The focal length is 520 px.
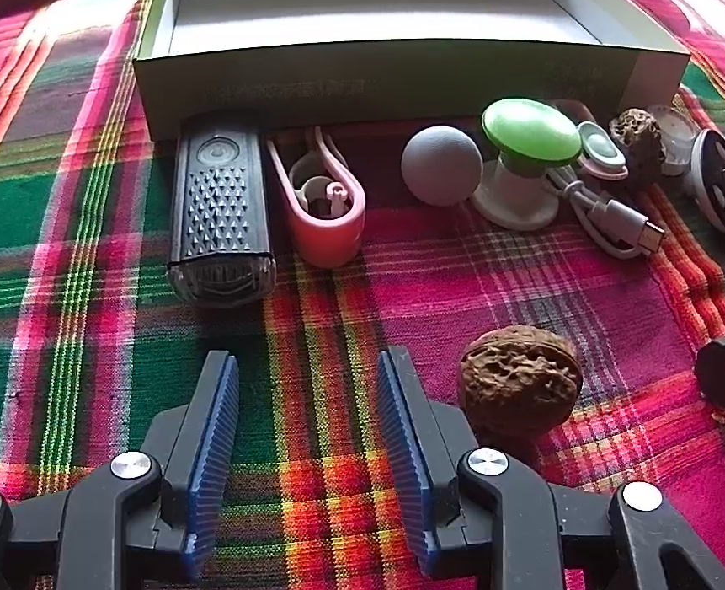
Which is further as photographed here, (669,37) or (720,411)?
(669,37)

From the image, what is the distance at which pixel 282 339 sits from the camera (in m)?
0.137

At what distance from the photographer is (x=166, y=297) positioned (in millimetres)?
141

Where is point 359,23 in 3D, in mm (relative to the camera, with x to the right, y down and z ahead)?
(1, -138, 239)

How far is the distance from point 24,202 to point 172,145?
0.061 metres

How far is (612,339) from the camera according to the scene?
0.142m

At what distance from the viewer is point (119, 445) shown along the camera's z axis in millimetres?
115

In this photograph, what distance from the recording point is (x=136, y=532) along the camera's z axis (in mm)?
68

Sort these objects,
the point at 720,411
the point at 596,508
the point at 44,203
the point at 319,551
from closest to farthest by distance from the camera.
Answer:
the point at 596,508, the point at 319,551, the point at 720,411, the point at 44,203

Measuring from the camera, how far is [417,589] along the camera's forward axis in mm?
102

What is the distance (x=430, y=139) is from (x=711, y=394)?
11.8 cm

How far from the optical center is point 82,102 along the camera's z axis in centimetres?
19.5

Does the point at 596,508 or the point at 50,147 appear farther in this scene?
the point at 50,147

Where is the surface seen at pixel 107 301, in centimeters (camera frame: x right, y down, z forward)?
(-7.4, 0.3, 13.8)

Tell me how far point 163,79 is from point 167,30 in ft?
0.251

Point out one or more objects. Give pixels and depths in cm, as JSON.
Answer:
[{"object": "green-topped knob", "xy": [525, 143], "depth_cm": 14.4}, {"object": "black bike light", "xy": [219, 207], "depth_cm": 13.3}, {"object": "empty green-and-white box", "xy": [389, 74], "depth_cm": 17.5}, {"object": "grey ball", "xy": [440, 164], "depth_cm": 15.5}, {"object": "pink case", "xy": [321, 198], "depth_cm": 15.6}, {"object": "walnut", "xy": [517, 386], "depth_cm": 10.9}]

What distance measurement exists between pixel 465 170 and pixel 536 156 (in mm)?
24

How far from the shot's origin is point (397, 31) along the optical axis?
0.778 feet
